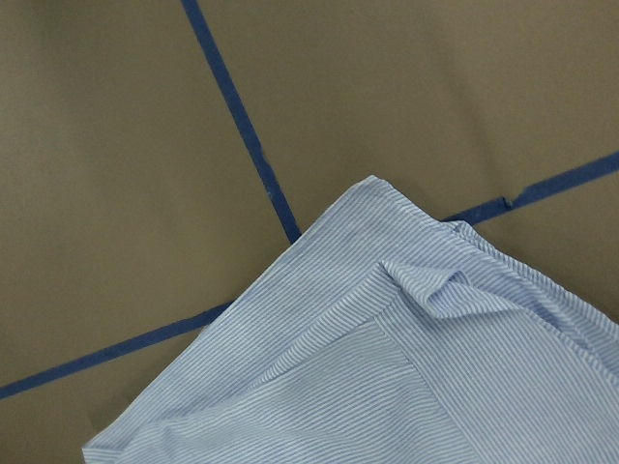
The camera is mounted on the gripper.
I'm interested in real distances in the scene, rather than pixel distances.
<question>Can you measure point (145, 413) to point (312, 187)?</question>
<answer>19.8 cm.</answer>
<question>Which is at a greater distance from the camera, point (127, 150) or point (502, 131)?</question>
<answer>Point (127, 150).</answer>
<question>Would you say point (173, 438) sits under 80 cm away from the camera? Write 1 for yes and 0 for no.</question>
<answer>1</answer>
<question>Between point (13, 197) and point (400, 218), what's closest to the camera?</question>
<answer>Point (400, 218).</answer>
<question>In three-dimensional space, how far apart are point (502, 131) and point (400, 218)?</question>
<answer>7.2 cm.</answer>
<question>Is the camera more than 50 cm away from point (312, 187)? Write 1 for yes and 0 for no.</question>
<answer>0</answer>
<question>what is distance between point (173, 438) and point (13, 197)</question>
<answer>21.1 cm.</answer>
